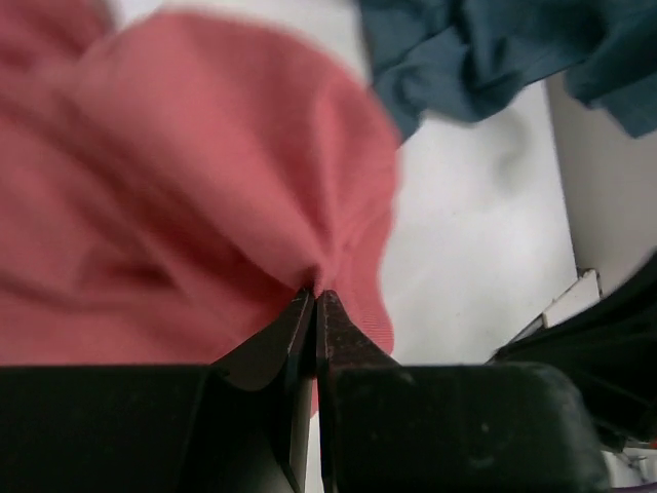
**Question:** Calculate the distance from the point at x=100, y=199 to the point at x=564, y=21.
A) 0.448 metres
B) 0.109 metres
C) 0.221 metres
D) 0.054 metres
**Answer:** A

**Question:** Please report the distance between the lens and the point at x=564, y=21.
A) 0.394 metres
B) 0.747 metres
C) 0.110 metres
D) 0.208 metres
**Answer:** A

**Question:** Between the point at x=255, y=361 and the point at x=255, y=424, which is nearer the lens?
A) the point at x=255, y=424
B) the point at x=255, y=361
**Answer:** A

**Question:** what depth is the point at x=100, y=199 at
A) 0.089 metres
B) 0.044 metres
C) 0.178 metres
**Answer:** C

